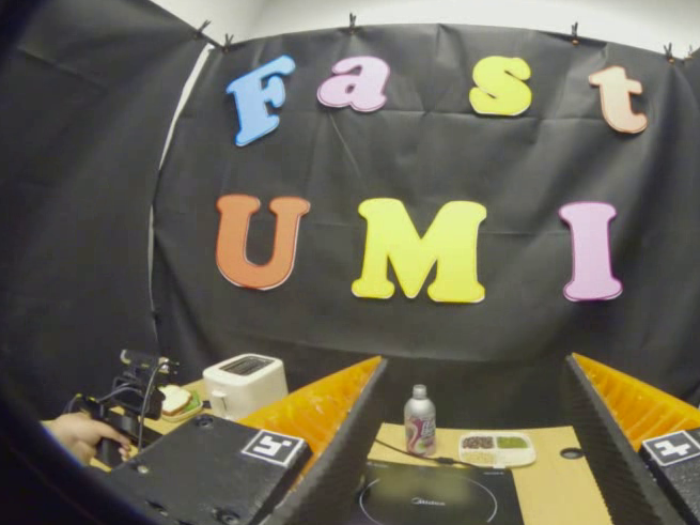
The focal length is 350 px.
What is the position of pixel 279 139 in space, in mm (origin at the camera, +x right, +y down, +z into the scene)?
(-270, -456, 1106)

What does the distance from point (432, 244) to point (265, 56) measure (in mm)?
1157

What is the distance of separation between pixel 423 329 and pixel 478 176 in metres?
0.523

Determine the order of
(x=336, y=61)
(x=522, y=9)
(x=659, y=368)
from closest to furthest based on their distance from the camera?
1. (x=659, y=368)
2. (x=336, y=61)
3. (x=522, y=9)

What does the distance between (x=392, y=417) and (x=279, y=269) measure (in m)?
0.591

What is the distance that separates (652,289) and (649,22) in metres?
1.996

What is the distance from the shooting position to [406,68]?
1022 mm

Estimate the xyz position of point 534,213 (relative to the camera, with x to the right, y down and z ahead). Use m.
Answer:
(0.504, -0.152, 0.838)

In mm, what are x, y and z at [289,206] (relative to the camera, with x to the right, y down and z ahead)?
(-196, -186, 1053)

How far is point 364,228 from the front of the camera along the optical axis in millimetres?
993

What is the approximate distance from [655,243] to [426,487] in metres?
0.927

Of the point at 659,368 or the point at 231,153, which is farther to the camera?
the point at 231,153

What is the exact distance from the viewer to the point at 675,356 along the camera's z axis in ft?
2.044

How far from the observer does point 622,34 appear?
2.480 feet

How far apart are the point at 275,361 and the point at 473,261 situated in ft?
2.020

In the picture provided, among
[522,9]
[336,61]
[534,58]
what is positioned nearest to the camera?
[534,58]

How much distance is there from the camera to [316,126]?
1071 mm

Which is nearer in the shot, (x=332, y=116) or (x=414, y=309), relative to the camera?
(x=414, y=309)

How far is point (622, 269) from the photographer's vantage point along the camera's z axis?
28.45 inches

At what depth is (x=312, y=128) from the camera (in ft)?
3.524

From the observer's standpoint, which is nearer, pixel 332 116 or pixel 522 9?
pixel 332 116

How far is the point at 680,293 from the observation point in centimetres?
63.1

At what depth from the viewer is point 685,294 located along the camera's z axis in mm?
621
